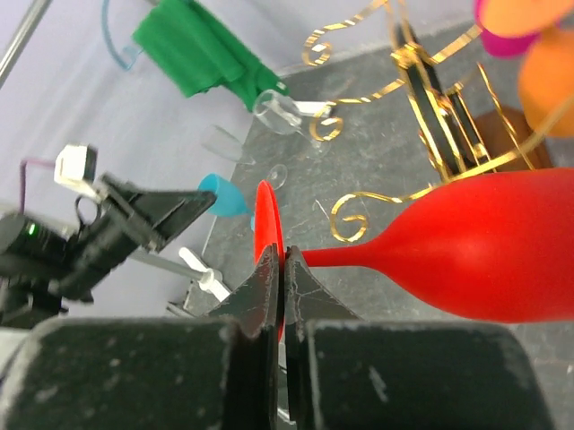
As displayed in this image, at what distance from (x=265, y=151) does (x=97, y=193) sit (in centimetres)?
59.0

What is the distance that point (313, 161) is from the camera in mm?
789

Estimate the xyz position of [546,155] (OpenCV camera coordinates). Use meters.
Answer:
(0.349, -0.082, 0.466)

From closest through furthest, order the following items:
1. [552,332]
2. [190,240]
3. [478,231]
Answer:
[478,231]
[552,332]
[190,240]

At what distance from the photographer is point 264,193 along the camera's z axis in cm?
16.8

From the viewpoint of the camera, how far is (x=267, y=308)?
0.08 metres

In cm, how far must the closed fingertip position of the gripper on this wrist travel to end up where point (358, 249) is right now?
4.5

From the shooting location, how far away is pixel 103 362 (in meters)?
0.03

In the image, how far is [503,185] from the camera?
0.540 feet

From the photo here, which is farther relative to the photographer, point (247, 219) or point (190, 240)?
point (190, 240)

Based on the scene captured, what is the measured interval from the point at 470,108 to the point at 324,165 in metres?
0.30

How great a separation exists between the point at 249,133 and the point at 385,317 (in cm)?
67.3

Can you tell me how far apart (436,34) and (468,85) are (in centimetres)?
16.0

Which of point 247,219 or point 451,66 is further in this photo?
point 247,219

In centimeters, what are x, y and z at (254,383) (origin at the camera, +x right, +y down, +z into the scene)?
(-0.5, 2.4, 5.0)

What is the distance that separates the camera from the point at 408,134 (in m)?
0.64

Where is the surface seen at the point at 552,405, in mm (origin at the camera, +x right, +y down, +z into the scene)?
(291, 207, 380)

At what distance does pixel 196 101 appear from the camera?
0.99 metres

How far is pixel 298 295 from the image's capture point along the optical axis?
0.09 meters

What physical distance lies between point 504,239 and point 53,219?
34.77 inches

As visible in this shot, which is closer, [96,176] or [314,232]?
[314,232]

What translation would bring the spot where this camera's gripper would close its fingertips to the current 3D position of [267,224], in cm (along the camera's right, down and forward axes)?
(-0.7, -1.3, 1.3)

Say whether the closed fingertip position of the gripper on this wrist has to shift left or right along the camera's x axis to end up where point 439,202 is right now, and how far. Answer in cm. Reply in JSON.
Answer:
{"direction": "right", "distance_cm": 7.6}

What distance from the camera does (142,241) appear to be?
383mm

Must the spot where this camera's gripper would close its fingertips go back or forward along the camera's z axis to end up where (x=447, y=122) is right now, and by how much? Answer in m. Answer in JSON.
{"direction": "forward", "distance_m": 0.143}

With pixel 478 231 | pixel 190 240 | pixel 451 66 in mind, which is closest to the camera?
pixel 478 231

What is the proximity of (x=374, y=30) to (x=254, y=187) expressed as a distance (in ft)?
1.49
